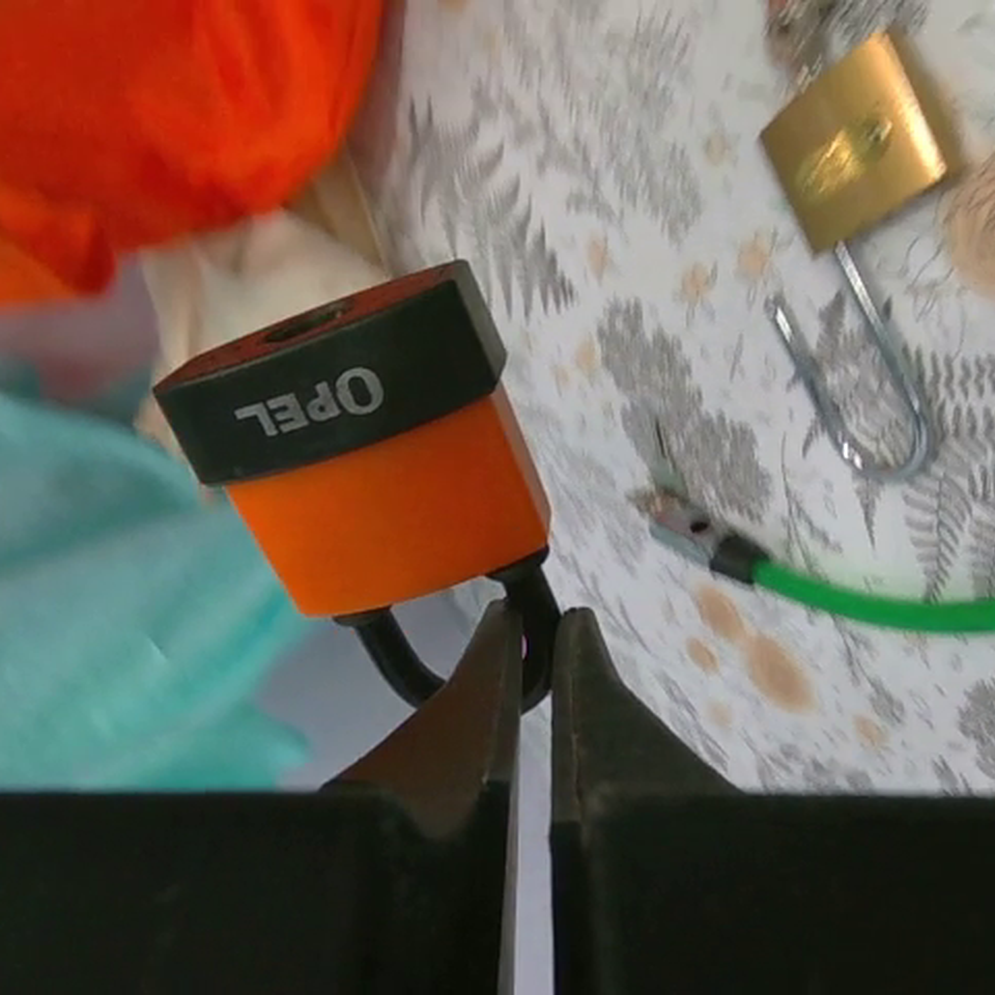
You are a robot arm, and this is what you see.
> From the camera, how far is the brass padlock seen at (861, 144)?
Around 25.8 centimeters.
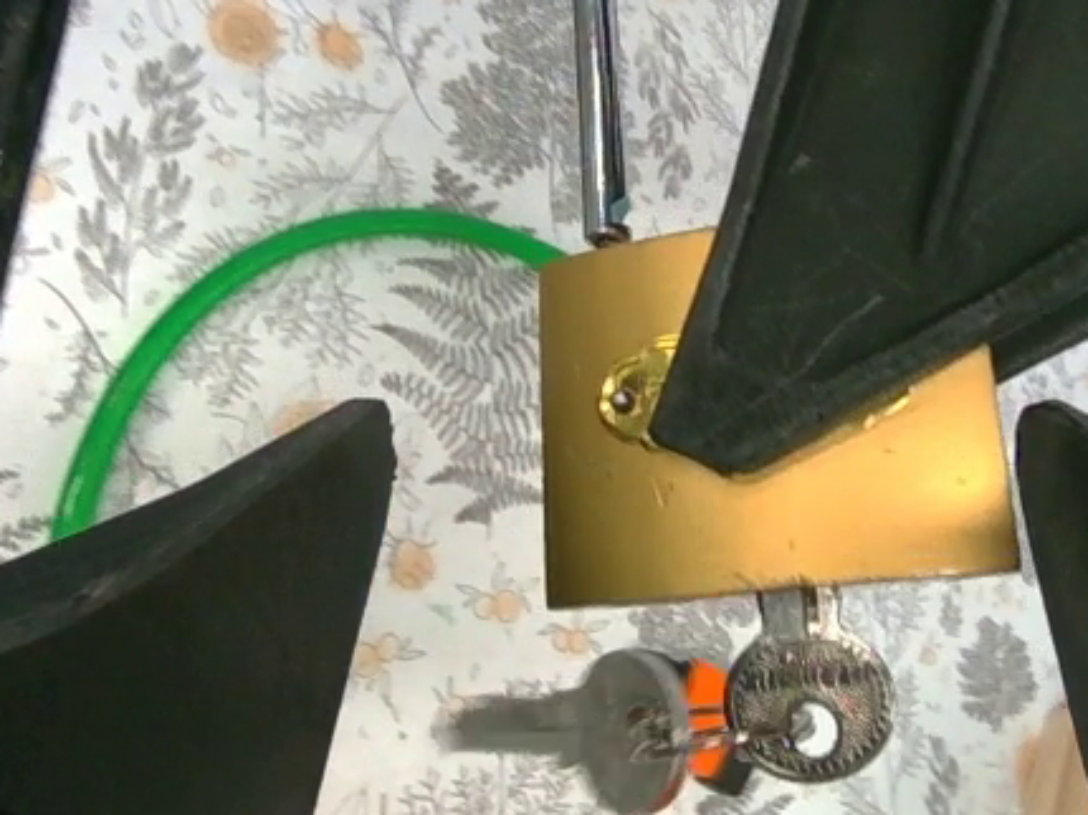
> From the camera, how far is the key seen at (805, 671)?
Around 12.7 centimeters.
